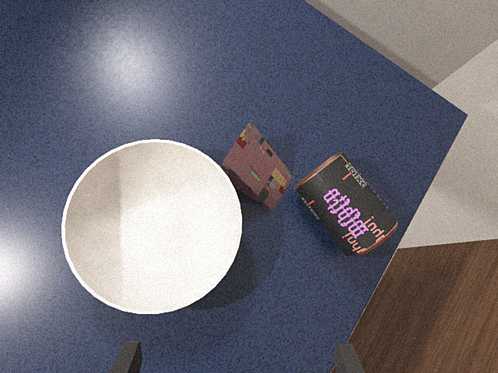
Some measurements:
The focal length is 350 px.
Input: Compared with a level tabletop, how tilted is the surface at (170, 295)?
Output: 60°
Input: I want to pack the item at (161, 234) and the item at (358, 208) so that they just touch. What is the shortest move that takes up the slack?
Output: 79 millimeters
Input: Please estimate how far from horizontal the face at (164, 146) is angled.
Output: 73°
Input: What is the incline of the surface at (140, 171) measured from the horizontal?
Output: 50°
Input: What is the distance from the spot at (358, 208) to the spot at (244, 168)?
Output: 135 millimeters
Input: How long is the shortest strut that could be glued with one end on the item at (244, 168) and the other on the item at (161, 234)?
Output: 5 millimeters
